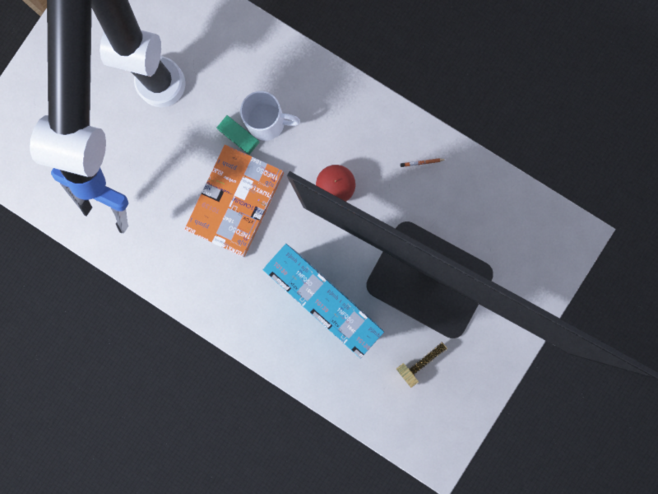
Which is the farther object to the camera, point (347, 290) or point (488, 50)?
point (488, 50)

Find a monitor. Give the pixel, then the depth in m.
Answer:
(439, 298), 1.324 m

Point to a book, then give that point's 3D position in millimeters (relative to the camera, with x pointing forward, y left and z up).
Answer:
(234, 201), at (1330, 191, 92)

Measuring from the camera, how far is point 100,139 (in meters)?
1.01

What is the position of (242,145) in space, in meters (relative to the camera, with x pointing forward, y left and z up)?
(1.341, 0.177, 0.207)

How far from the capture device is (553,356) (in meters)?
2.18

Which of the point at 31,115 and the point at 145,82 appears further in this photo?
the point at 31,115

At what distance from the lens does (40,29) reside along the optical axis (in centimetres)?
139.4

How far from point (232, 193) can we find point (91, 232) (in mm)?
308

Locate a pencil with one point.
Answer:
(421, 162)

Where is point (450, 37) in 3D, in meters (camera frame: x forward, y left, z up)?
(2.264, -0.418, 0.721)

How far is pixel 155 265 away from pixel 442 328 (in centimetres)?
60.2

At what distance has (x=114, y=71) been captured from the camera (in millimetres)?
1384

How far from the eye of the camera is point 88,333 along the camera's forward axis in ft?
7.32

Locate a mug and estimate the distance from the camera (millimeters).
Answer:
[264,115], 1365 millimeters

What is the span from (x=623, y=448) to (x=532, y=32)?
1.43 m

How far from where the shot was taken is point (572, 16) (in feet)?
7.41

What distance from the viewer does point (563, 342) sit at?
1.06 m

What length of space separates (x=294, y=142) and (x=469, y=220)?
0.39 metres

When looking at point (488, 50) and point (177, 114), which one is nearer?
point (177, 114)

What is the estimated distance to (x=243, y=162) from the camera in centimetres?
133.5
